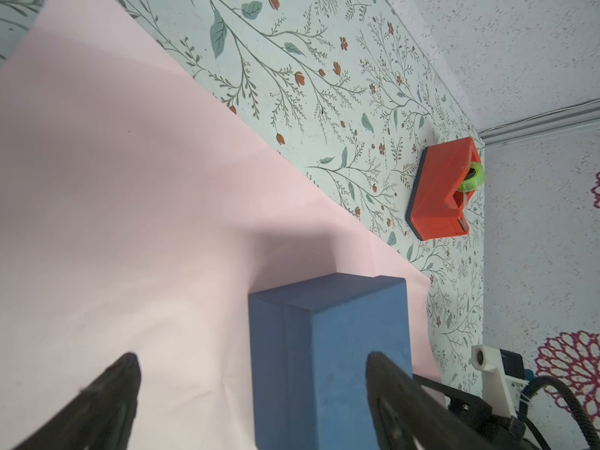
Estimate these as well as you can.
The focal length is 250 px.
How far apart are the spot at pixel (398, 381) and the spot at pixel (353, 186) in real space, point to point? 10.6 inches
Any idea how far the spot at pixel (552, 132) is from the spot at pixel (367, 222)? 26.8 inches
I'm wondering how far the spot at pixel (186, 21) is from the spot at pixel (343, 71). 8.2 inches
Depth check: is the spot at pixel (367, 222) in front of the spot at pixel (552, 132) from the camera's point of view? Yes
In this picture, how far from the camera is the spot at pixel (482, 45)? 22.5 inches
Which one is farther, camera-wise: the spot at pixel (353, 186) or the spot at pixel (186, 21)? The spot at pixel (353, 186)
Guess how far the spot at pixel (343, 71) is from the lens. 13.2 inches
